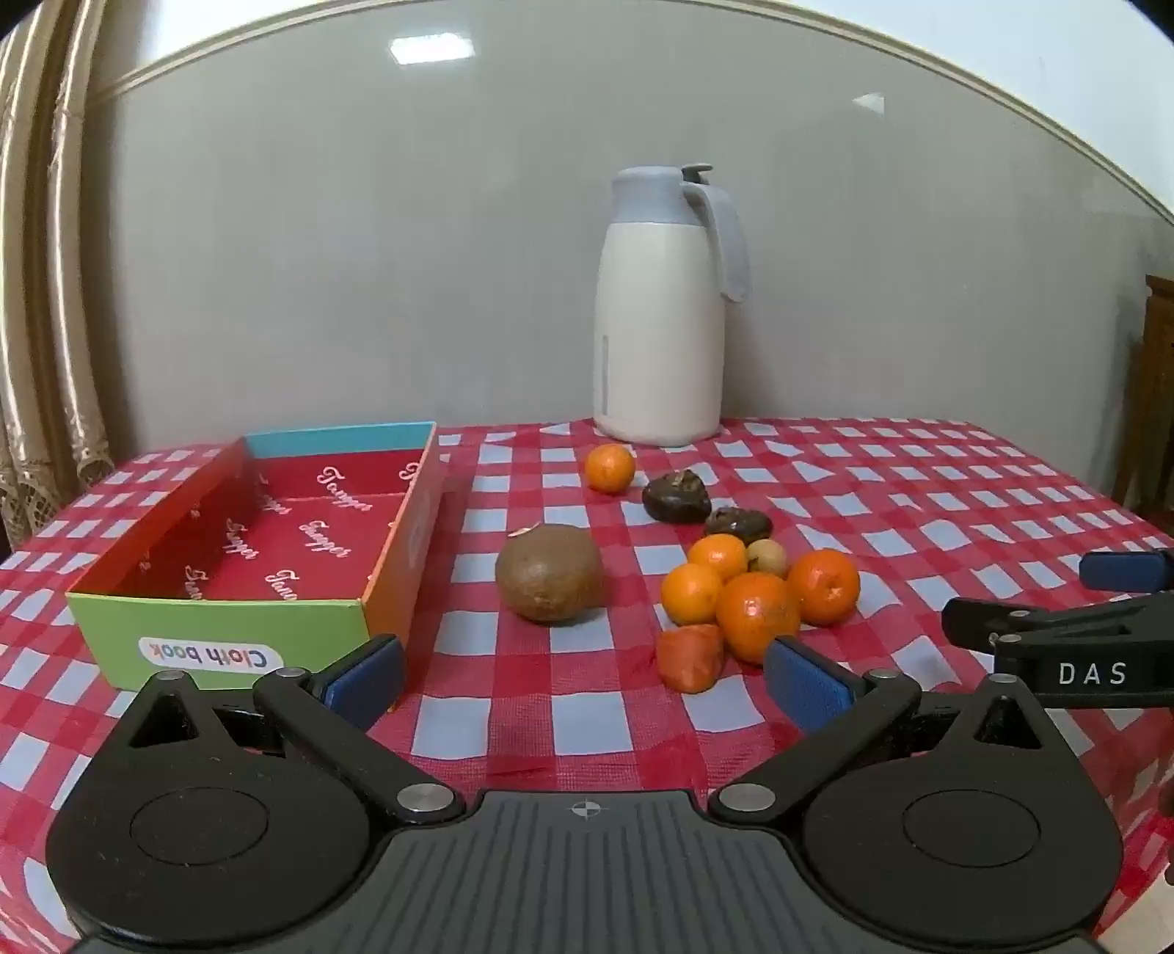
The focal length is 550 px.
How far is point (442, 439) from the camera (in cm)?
52.8
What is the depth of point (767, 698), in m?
0.217
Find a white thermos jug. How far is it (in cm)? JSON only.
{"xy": [674, 263], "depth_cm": 44.0}
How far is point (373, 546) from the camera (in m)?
0.334
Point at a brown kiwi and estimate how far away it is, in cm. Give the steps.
Position in the image: (548, 571)
Opposite edges: (495, 573), (603, 573)
Apparent size = 603 - 495 = 108 px
Actual size ~ 5.2 cm
Distance = focal length * actual size / apparent size = 550 * 5.2 / 108 = 26.5 cm
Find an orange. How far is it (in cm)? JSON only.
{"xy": [756, 604], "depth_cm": 22.4}
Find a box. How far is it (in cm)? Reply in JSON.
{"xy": [287, 551], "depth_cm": 32.1}
